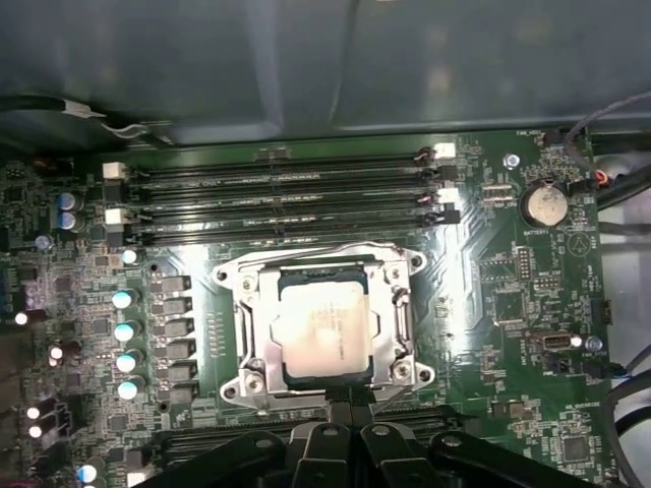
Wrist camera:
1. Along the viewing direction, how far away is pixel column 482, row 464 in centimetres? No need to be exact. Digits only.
10
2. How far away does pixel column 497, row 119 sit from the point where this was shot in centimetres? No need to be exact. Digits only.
20
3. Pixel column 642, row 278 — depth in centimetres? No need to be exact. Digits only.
22
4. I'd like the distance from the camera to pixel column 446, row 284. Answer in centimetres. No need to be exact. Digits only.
20
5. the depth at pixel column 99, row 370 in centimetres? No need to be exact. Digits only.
19
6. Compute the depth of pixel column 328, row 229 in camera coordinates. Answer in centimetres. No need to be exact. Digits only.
20
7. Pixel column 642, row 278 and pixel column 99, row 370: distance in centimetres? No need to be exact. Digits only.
29
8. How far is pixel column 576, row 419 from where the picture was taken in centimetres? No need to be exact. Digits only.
20
